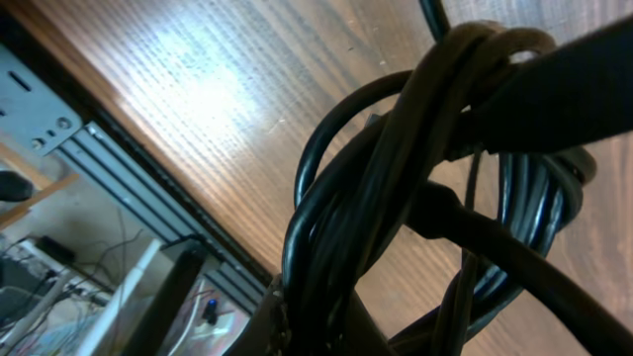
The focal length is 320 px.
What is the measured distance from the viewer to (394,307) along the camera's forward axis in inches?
14.33

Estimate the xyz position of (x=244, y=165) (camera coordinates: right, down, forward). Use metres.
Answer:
(-0.062, -0.011, 0.274)

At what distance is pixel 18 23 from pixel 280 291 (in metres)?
0.286

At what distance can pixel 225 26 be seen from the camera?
208mm

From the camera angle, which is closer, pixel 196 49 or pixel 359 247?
pixel 359 247

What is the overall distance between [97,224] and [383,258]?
1574 millimetres

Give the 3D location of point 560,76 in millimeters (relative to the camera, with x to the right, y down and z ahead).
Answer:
(53, -22, 69)

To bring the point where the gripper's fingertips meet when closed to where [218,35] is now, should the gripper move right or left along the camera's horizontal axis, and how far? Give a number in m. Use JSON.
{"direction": "left", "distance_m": 0.065}

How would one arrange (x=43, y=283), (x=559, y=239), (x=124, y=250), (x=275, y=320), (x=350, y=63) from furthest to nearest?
1. (x=43, y=283)
2. (x=124, y=250)
3. (x=559, y=239)
4. (x=350, y=63)
5. (x=275, y=320)

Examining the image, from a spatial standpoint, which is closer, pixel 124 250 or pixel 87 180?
pixel 87 180

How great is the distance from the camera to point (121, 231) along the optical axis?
4.790 feet

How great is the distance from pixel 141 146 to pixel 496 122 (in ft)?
0.910

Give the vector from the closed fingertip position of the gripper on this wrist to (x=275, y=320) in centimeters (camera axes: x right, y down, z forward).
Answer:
(-0.8, -0.4, -2.9)

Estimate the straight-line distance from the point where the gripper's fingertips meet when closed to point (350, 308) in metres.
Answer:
0.025

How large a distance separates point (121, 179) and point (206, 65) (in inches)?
5.22

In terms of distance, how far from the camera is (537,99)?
0.241 feet

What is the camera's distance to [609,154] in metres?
0.221

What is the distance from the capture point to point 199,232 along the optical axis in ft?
1.011

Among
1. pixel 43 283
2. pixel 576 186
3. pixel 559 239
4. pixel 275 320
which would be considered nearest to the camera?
pixel 275 320

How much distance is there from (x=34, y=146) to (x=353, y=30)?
265 millimetres

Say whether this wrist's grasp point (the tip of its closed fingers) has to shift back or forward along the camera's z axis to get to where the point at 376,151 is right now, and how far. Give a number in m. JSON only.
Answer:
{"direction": "back", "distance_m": 0.020}

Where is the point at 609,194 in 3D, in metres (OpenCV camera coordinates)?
(0.219, 0.012, 0.239)

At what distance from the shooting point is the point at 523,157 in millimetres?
98

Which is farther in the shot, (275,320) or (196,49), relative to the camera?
(196,49)

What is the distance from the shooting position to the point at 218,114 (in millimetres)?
248

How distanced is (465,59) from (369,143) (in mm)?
30

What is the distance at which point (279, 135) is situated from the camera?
0.252 m
